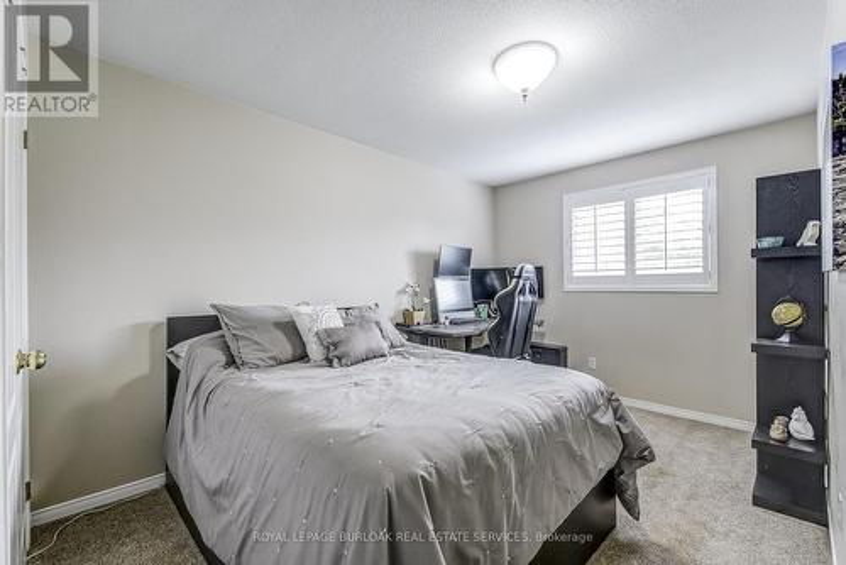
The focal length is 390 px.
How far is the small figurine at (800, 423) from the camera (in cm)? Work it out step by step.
Opposite edges: (795, 407), (811, 441)
Actual size ≈ 20.6 cm
Size in the image = √((811 - 795)² + (441 - 407)²) = 38 px
Depth = focal length · actual size / size in the image = 390 · 20.6 / 38 = 211.4 cm
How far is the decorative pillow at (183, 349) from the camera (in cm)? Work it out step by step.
Opposite edges: (171, 363), (219, 330)
Actual size ≈ 34.5 cm
Size in the image = √((219 - 171)² + (363 - 330)²) = 58 px
Depth = focal length · actual size / size in the image = 390 · 34.5 / 58 = 232.0 cm
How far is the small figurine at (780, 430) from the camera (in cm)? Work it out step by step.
Opposite edges: (779, 415), (779, 442)
Actual size ≈ 15.2 cm
Size in the image = 442 - 415 = 27 px
Depth = focal length · actual size / size in the image = 390 · 15.2 / 27 = 219.6 cm
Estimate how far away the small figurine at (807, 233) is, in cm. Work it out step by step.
Opposite edges: (818, 220), (805, 246)
Actual size ≈ 16.0 cm
Size in the image = √((818 - 805)² + (246 - 220)²) = 29 px
Depth = focal length · actual size / size in the image = 390 · 16.0 / 29 = 215.2 cm
